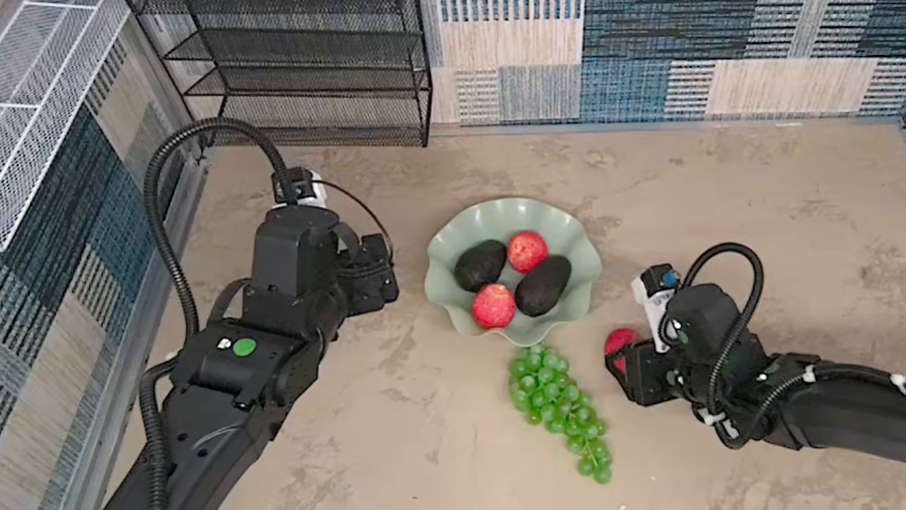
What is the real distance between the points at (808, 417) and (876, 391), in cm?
7.6
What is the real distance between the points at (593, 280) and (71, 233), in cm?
65.6
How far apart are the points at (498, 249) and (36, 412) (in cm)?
57.6
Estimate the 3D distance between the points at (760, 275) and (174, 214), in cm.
90.4
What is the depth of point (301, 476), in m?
0.884
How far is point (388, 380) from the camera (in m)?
0.957
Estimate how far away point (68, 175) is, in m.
0.943
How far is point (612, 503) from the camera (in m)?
0.866
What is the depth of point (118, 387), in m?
1.014
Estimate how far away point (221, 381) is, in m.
0.520
